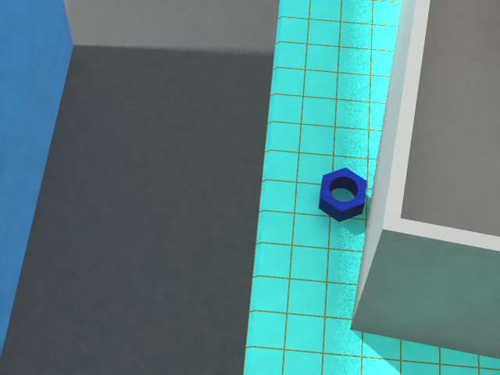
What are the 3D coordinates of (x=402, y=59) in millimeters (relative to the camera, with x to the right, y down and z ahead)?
(50, -42, 304)

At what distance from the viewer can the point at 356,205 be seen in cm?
33.1

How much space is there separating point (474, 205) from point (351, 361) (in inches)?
2.97

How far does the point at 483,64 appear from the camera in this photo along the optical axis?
1.216 feet

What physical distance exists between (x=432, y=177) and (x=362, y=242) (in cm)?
3.7

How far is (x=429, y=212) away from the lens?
33.6cm

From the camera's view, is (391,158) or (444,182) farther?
(444,182)

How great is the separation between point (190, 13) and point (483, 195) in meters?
1.145

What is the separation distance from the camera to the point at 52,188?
4.193ft

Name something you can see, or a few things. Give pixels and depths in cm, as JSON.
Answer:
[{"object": "nut", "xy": [348, 183], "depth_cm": 34.0}]

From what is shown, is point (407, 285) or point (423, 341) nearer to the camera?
point (407, 285)

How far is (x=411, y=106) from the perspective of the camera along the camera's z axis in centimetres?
27.2

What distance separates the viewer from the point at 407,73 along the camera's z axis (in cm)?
27.8

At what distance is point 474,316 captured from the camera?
0.288m

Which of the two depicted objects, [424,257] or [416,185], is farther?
[416,185]

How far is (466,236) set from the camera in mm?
251

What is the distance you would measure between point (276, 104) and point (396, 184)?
4.44 inches

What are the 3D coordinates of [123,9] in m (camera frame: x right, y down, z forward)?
(-0.196, -0.276, 1.439)
